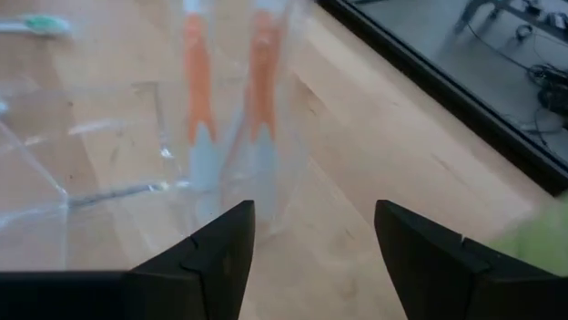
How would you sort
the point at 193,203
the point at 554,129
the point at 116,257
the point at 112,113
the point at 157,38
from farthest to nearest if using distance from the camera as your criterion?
the point at 554,129
the point at 157,38
the point at 112,113
the point at 193,203
the point at 116,257

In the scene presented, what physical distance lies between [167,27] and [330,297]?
0.956 ft

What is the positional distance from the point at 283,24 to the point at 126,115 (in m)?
0.205

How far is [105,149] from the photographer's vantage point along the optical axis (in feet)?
0.672

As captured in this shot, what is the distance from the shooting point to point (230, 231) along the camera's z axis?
0.256ft

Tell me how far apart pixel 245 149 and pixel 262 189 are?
0.036 metres

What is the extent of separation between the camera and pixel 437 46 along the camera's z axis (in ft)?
6.719

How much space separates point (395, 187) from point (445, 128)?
0.098 meters

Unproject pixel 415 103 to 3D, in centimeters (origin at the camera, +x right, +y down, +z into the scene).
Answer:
(13.0, -5.6, 28.8)

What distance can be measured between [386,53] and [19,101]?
1.117 feet

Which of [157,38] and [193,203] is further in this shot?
[157,38]

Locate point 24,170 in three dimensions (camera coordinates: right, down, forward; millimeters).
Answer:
(-167, 6, 187)

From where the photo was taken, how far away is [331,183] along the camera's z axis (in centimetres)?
21.6

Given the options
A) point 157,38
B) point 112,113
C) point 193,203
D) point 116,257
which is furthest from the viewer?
point 157,38

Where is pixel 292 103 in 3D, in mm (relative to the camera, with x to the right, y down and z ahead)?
(8, -50, 261)

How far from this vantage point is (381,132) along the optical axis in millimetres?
256

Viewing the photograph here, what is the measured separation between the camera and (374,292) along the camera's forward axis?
6.89 inches

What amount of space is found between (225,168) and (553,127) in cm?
221.6

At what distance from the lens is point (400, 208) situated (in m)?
0.097

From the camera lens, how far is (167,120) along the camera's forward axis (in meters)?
0.228

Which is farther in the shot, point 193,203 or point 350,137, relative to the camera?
point 350,137

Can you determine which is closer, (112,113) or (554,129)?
(112,113)

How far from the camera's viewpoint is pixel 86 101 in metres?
0.228
